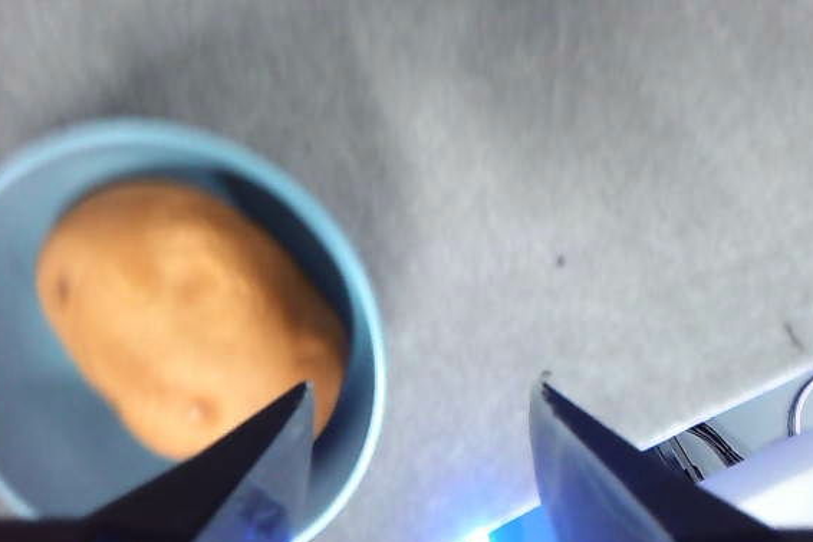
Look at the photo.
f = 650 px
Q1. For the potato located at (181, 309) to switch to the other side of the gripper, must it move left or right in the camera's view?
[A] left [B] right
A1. B

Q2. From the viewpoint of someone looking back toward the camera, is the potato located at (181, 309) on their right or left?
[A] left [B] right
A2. B

